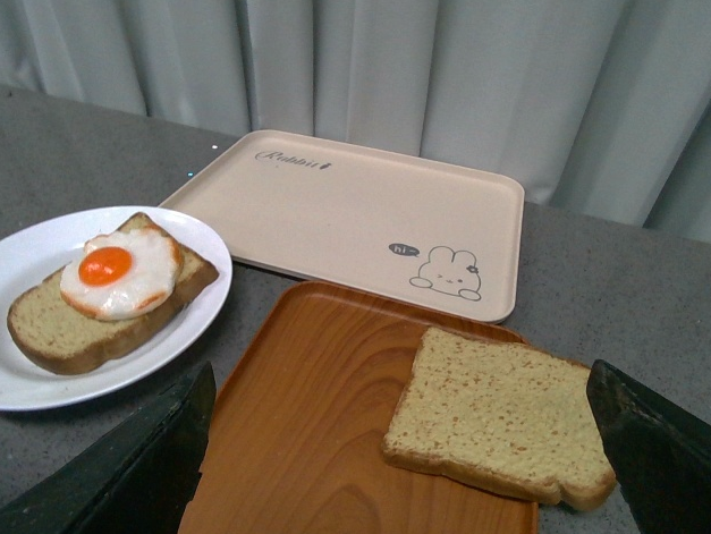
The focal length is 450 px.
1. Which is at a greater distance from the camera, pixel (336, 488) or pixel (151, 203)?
Pixel (151, 203).
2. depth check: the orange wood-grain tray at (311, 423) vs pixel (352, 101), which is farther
Pixel (352, 101).
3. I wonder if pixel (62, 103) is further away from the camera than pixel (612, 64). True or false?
True.
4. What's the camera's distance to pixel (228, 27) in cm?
56.0 centimeters.
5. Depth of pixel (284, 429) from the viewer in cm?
31.4 centimeters.
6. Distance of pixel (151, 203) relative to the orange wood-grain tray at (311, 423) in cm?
34.1 centimeters.
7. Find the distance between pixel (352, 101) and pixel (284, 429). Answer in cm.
40.8 centimeters.
